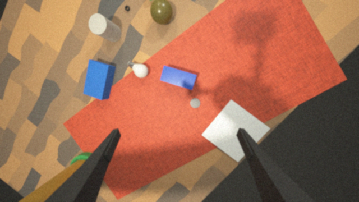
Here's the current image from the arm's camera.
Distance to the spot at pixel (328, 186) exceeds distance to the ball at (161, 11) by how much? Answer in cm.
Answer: 81.2 cm
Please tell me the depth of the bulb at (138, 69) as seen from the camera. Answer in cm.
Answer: 28.1 cm
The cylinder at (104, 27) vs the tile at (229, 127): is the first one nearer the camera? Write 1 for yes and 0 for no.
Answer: 1
